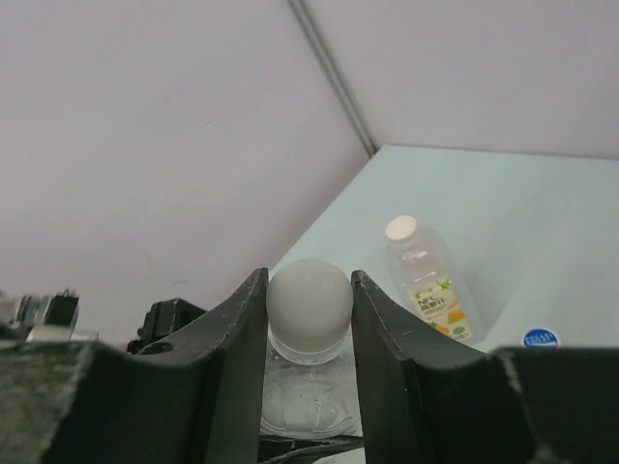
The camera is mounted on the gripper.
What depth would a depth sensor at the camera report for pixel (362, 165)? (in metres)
1.091 meters
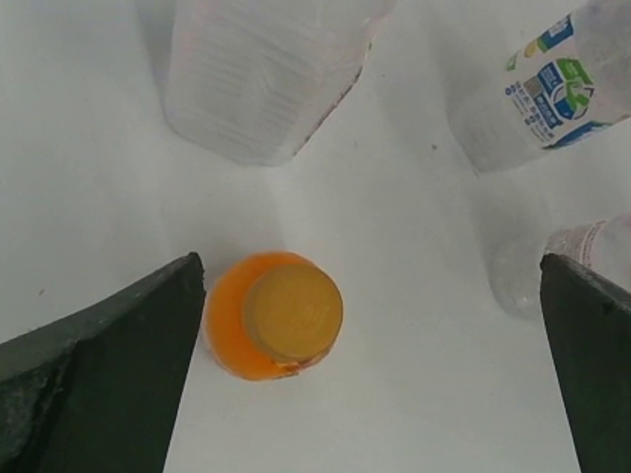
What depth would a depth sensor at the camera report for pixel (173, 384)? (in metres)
0.134 meters
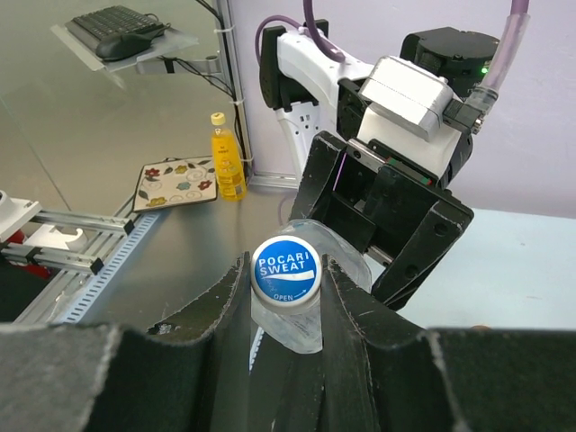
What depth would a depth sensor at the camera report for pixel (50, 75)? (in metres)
1.187 meters
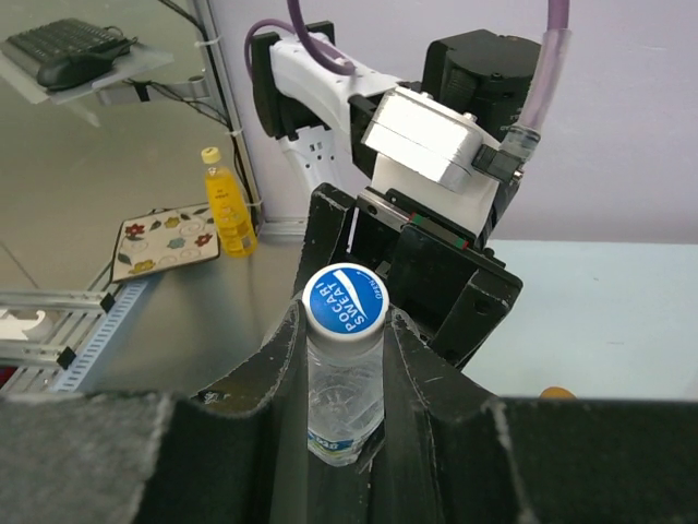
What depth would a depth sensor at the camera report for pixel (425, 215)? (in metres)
0.209 meters
